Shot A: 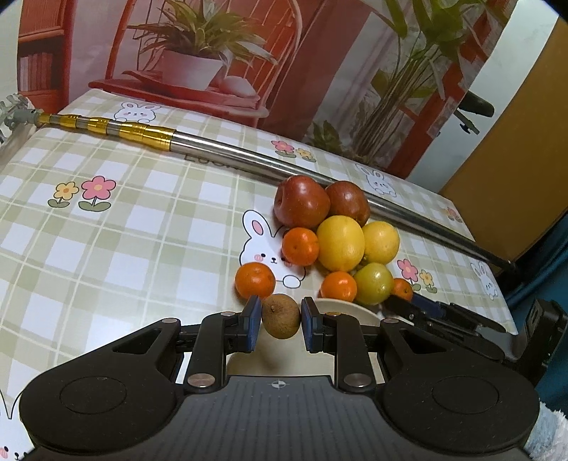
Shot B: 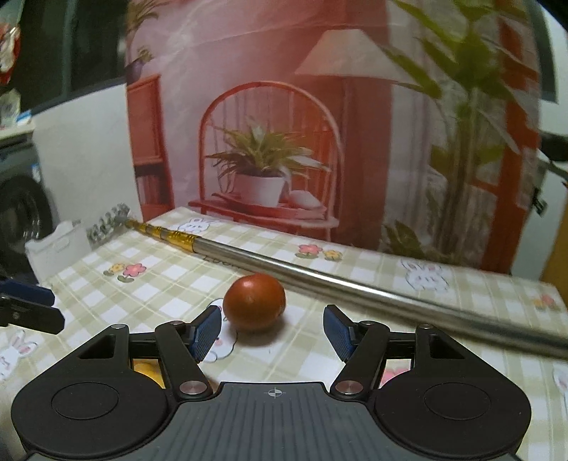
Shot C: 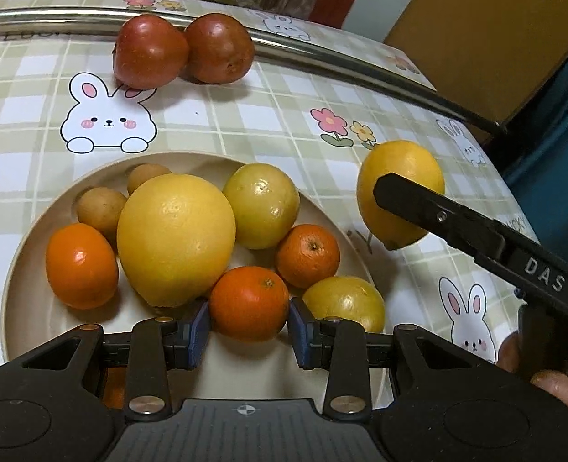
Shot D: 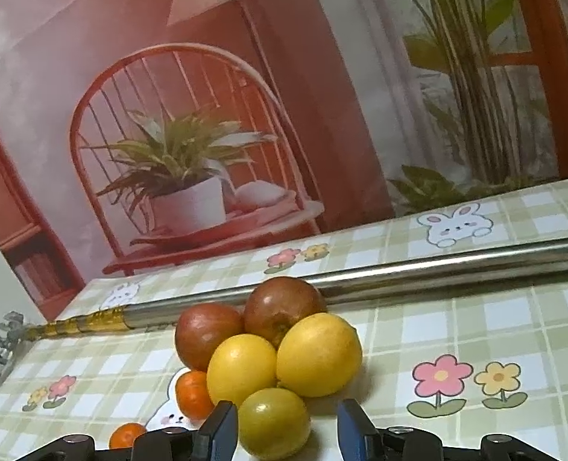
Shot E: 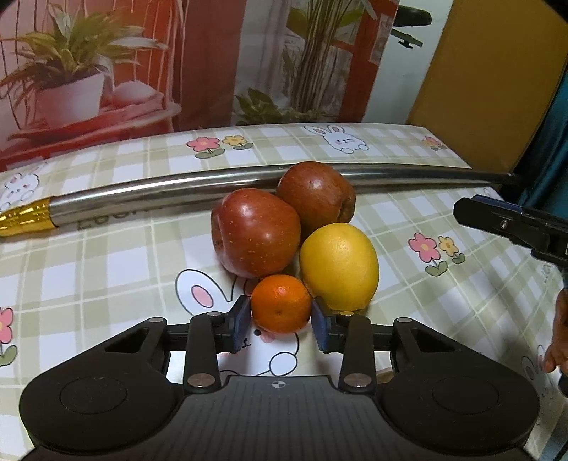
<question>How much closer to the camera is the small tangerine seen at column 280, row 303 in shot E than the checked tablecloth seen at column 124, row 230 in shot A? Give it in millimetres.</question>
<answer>81</answer>
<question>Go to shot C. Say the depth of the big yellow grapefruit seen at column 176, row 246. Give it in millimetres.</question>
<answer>127</answer>
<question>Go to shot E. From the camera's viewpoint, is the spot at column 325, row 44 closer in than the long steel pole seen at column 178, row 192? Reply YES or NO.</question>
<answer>NO.</answer>
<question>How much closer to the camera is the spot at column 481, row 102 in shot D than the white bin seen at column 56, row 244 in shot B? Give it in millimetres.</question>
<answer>311</answer>
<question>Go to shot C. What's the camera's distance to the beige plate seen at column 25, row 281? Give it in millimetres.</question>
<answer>120</answer>
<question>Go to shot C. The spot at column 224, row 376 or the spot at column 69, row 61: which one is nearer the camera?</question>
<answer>spot at column 224, row 376</answer>
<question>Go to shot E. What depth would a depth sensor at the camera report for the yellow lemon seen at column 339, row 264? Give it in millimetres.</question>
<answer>155</answer>
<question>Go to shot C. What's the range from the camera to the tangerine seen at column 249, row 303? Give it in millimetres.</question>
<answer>136</answer>
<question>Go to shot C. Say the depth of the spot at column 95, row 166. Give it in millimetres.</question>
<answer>187</answer>
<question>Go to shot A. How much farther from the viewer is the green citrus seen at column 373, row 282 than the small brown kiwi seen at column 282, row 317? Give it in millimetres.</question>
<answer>110</answer>
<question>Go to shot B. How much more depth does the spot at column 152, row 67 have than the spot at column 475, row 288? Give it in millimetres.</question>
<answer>320</answer>
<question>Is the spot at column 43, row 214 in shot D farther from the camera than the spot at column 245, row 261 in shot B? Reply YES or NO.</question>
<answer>YES.</answer>
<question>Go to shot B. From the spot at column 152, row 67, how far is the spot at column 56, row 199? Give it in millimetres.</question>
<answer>1055</answer>
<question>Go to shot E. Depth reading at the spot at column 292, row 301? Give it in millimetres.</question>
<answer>138</answer>
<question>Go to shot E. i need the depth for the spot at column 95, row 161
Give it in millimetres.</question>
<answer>250</answer>
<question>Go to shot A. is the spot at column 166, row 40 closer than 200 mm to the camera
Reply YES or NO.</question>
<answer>NO.</answer>
